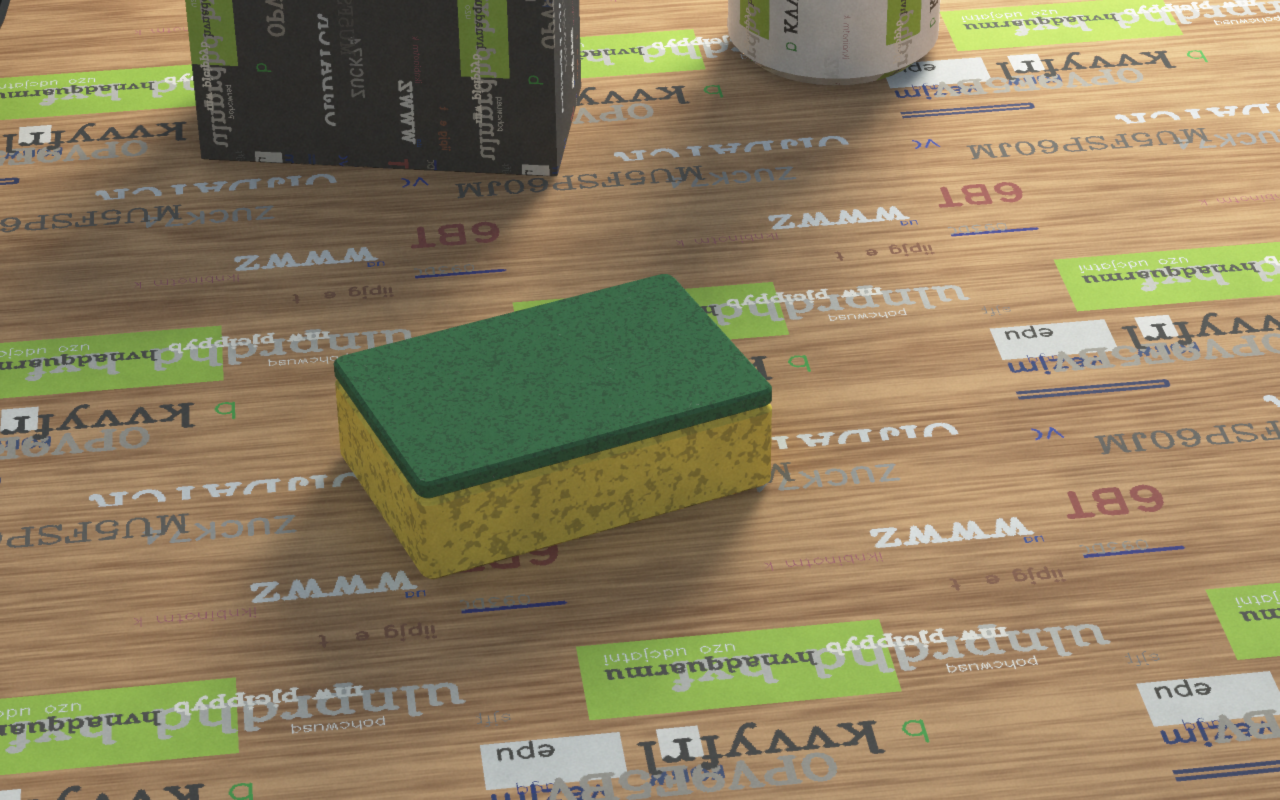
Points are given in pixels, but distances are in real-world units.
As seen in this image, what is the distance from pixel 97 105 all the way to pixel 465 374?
0.276 metres

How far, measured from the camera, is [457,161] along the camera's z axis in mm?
1099

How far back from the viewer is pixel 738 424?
926 mm

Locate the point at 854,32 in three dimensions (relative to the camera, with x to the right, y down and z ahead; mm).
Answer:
(77, -133, 1133)

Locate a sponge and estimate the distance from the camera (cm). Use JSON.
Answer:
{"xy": [552, 423], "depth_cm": 91.1}

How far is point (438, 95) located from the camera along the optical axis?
42.72 inches

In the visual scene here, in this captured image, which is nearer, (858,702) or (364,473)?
(858,702)

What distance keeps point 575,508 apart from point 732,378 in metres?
0.061

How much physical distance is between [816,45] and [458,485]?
0.311 m

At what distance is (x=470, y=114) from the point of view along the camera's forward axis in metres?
1.088

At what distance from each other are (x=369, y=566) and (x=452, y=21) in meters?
0.235

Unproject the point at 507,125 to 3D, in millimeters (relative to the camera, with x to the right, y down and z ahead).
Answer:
(-46, -95, 1089)

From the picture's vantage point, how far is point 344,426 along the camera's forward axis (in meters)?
0.946

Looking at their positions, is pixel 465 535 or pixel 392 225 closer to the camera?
pixel 465 535

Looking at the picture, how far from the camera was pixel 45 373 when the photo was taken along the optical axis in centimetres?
100.0

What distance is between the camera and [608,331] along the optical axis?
0.951 m

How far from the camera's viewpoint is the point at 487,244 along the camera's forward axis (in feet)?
3.484
